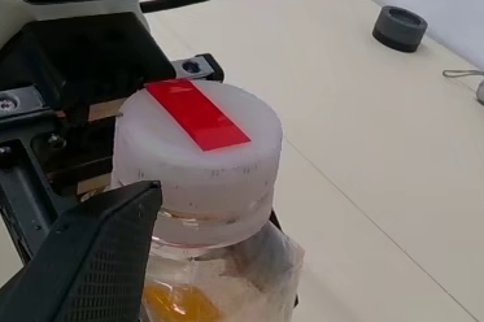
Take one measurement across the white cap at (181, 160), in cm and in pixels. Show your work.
Real size ~ 4.0 cm
Endpoints: (115, 151), (275, 174)
Size in pixels = sqrt((275 - 115)**2 + (174 - 151)**2) = 162 px
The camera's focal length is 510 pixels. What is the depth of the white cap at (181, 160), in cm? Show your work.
Distance from the camera = focal length * real size / size in pixels = 510 * 4.0 / 162 = 12.6 cm
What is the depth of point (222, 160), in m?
0.12
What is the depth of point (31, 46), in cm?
14.6
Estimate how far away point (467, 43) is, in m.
0.70
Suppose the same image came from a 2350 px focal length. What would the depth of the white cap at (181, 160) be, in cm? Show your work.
Distance from the camera = focal length * real size / size in pixels = 2350 * 4.0 / 162 = 58.0 cm
